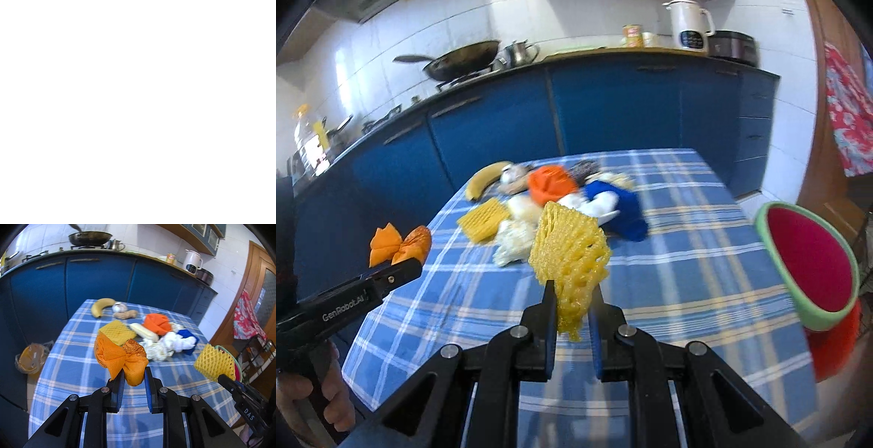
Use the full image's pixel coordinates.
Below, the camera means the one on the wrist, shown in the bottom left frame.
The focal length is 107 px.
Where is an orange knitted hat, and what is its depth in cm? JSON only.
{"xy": [158, 324], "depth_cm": 28.2}
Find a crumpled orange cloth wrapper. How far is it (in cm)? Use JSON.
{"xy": [121, 357], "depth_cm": 10.8}
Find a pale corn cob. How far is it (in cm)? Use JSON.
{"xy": [143, 332], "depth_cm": 26.7}
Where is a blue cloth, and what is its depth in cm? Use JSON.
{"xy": [187, 335], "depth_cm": 26.1}
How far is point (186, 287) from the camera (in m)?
0.79
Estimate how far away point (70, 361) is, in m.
0.20
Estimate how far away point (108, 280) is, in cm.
51.2
